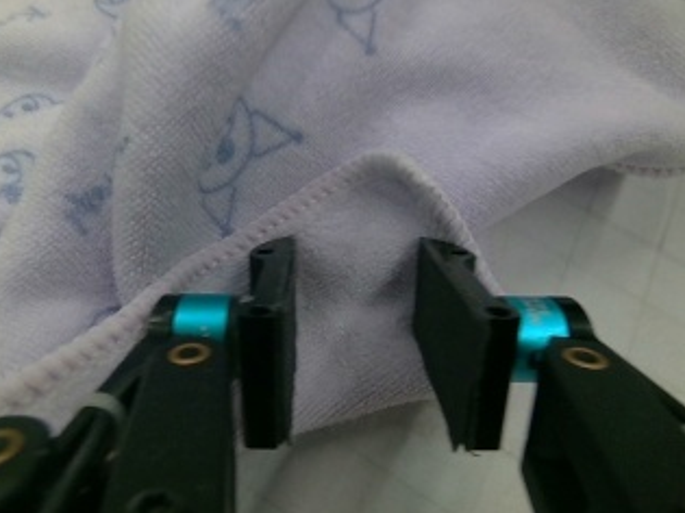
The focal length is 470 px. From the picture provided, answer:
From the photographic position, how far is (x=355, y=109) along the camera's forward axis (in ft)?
0.373

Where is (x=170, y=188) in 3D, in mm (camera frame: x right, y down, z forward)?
(-33, -13, 88)

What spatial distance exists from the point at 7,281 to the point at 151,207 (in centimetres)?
2.9

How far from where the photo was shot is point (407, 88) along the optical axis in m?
0.121

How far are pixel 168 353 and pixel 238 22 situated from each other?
0.207 feet

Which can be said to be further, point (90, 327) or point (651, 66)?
point (651, 66)

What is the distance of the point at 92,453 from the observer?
5.6cm

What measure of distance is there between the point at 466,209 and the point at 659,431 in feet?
0.197

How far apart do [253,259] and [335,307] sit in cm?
2.1

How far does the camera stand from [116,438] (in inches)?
2.40

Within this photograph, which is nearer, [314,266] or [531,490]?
[531,490]

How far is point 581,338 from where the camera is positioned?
8.1 centimetres

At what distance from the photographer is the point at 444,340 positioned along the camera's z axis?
8.6cm

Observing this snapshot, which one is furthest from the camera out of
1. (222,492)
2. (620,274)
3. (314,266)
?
(620,274)

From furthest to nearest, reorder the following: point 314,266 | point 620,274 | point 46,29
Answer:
point 620,274 > point 46,29 > point 314,266

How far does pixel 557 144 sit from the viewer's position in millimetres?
114

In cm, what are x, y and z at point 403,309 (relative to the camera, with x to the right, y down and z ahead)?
(1.3, 1.2, 10.4)

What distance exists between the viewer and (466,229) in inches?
4.14

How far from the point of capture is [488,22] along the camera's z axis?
131mm

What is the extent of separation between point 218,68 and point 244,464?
0.086 m

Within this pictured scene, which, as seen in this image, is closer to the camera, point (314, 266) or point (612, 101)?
point (314, 266)

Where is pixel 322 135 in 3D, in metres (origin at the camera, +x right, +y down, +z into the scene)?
(-0.005, -0.028, 0.108)
